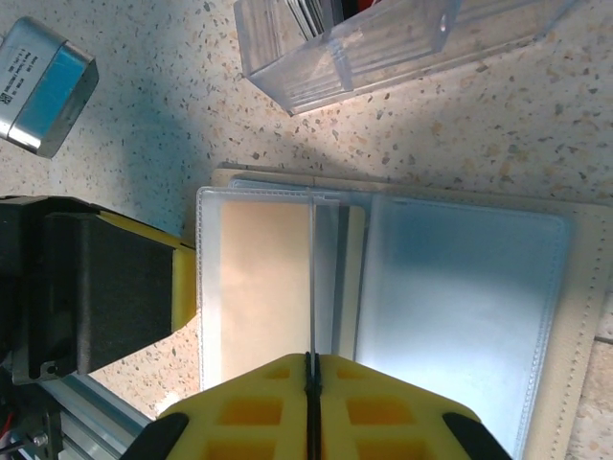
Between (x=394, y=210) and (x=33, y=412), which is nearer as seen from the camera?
(x=394, y=210)

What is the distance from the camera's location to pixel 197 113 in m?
0.189

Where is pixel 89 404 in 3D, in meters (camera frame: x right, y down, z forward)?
(-0.186, 0.146, 0.317)

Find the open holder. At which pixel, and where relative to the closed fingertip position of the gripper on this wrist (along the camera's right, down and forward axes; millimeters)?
(460,307), offset (54, -8, 42)

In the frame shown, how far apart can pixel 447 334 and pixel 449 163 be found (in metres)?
0.063

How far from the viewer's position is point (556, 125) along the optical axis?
112 mm

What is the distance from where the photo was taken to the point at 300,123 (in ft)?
0.520

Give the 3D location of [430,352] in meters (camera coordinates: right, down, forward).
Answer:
(0.047, 0.045, 0.143)

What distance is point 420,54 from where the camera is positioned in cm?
11.6

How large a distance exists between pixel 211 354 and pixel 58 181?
0.703 feet

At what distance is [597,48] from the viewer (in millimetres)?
104

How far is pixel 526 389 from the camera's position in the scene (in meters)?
0.127

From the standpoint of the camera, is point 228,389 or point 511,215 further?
point 511,215

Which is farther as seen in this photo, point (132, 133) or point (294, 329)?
point (132, 133)

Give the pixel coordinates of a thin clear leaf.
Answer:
[312,278]

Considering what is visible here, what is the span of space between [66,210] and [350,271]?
4.95 inches

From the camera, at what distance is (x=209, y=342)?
14.4 centimetres

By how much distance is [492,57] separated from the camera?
117 millimetres

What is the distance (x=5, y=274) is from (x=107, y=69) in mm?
152

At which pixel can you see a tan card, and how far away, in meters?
(259, 287), 0.135 meters
